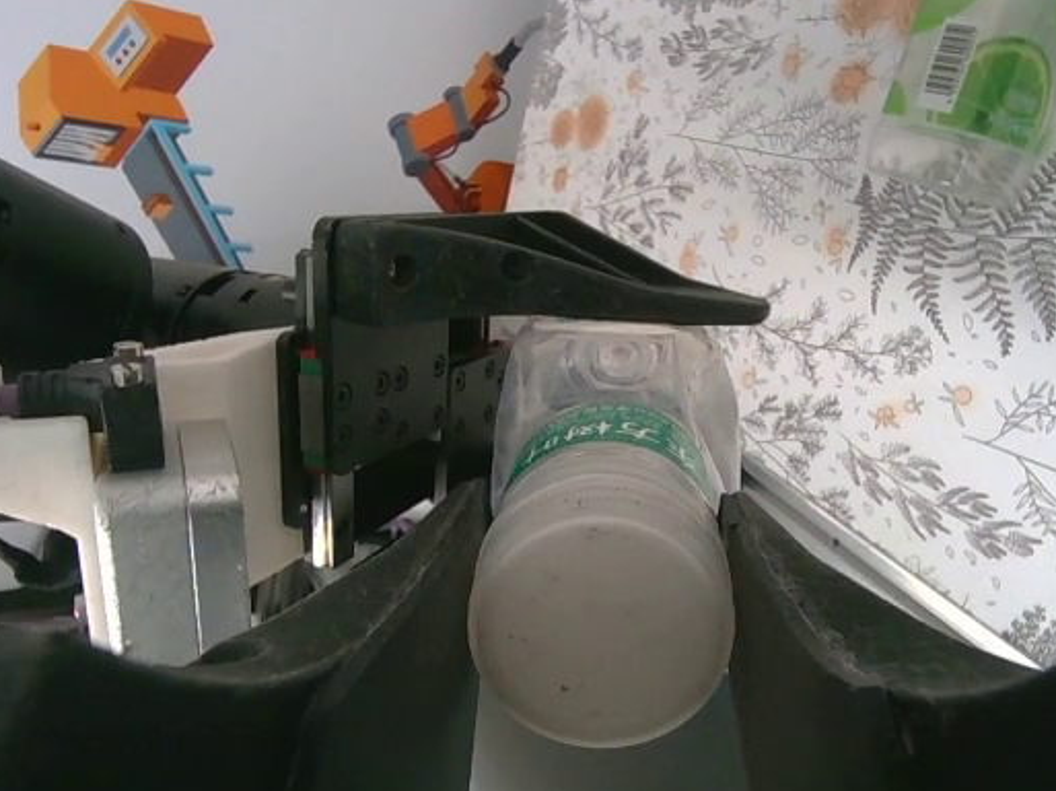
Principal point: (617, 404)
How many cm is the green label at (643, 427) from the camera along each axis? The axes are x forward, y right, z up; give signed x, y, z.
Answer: (15.0, 0.5, -0.4)
